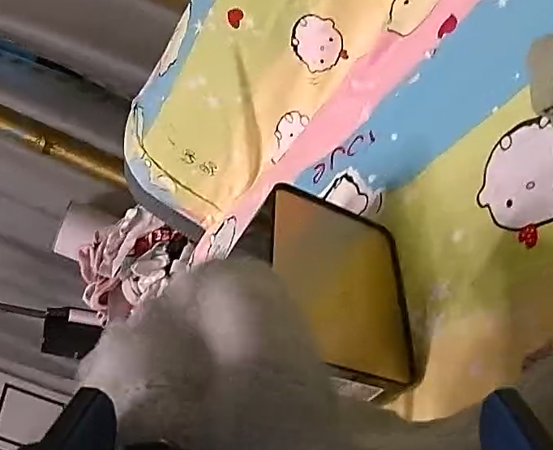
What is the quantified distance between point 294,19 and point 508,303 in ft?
1.461

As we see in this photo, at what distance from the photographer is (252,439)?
0.347 ft

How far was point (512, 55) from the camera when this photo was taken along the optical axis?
0.282 metres

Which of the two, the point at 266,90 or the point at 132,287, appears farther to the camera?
the point at 132,287

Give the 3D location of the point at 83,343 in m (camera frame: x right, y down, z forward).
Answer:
(-0.606, 0.360, 1.440)

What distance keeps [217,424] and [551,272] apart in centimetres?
17.0

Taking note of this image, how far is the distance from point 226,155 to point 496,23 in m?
0.464

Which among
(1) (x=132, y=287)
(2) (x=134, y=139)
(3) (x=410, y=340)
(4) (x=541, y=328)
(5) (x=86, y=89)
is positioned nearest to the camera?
(4) (x=541, y=328)

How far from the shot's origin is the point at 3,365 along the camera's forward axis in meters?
2.180

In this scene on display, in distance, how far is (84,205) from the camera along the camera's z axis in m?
1.329

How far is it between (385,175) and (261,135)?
0.331 metres

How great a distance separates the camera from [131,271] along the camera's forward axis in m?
0.886

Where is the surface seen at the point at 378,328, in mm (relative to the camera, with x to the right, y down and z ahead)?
(56, 56, 266)

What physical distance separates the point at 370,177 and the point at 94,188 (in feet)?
3.940

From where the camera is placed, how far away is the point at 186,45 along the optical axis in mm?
660

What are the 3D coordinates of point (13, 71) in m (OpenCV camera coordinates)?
(-0.684, -0.405, 1.125)

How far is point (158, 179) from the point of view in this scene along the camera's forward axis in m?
0.775

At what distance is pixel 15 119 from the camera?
3.946 ft

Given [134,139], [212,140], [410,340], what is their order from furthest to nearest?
[134,139] → [212,140] → [410,340]

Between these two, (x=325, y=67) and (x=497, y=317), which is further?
(x=325, y=67)

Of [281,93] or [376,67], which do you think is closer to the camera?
[376,67]

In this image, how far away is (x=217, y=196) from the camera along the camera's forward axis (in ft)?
2.489

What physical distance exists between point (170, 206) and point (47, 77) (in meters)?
0.663
